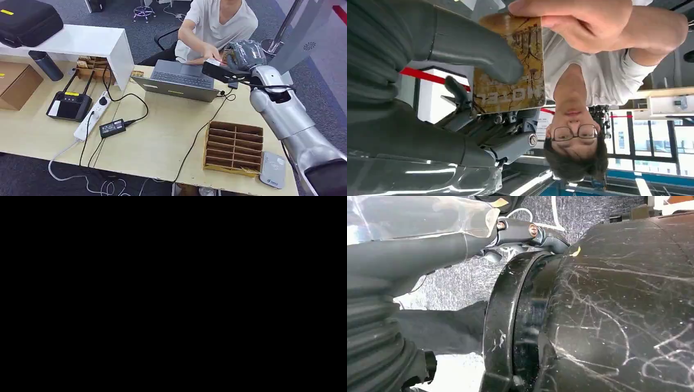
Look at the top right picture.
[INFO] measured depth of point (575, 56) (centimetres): 58.1
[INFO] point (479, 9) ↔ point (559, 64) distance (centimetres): 118.6
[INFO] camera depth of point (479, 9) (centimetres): 147.7
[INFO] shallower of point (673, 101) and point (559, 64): point (559, 64)
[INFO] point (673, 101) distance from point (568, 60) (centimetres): 226.4
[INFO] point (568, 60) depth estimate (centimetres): 59.0
